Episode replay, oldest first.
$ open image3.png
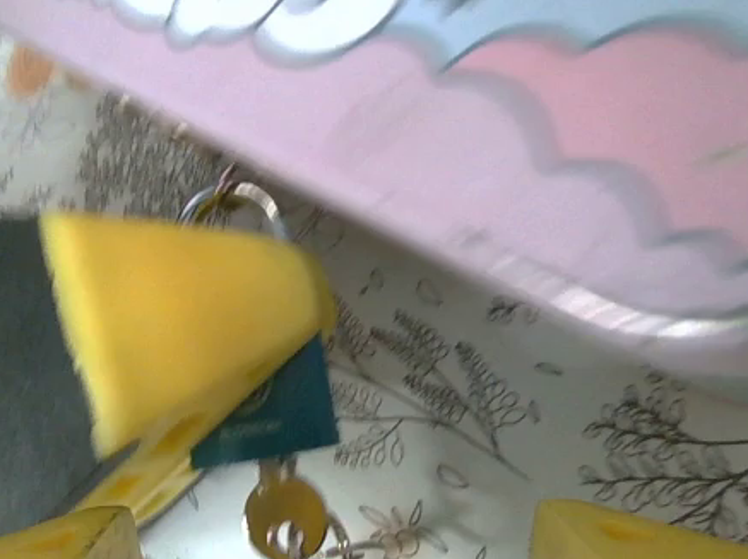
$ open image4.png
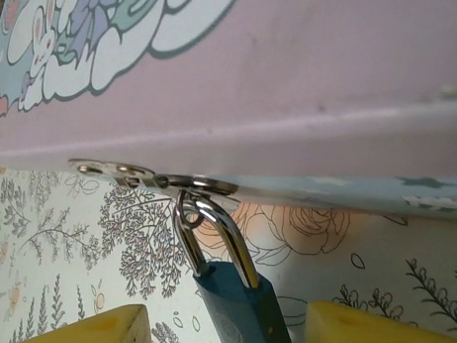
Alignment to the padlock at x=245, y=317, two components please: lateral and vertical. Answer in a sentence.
The sideways and vertical offset from the gripper's axis to the padlock at x=245, y=317 is 0.4 centimeters to the right and 0.3 centimeters up.
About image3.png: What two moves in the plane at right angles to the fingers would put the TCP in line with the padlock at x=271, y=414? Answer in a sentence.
Centering the claw on the padlock at x=271, y=414 means moving it 1.0 centimeters to the left and 0.9 centimeters up.
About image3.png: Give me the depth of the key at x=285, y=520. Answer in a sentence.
The camera depth at the key at x=285, y=520 is 10.6 centimeters.
